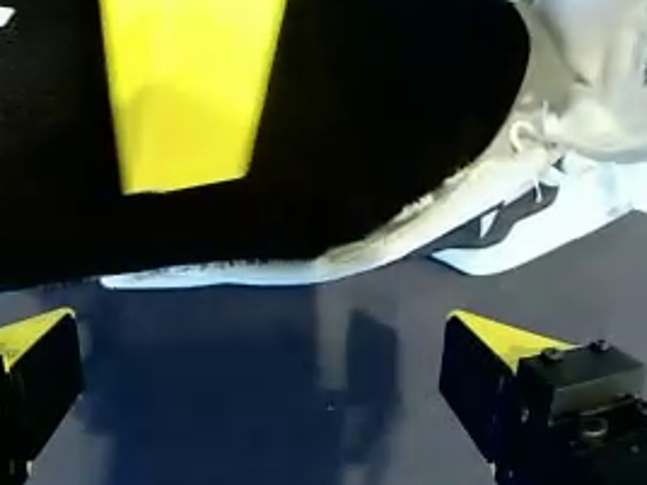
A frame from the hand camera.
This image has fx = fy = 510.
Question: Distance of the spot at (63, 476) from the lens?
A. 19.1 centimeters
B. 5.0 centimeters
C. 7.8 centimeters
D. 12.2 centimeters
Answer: A

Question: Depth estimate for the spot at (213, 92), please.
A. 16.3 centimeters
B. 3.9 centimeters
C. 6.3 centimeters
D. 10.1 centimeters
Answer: C

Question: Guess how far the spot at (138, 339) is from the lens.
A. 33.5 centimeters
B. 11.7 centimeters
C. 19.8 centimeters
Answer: C

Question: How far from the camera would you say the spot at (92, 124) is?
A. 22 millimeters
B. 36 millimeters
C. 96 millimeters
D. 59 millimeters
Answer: D

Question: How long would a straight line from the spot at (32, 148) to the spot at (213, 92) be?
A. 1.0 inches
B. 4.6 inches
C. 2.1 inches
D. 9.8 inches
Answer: A

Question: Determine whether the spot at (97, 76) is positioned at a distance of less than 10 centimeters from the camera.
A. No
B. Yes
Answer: B

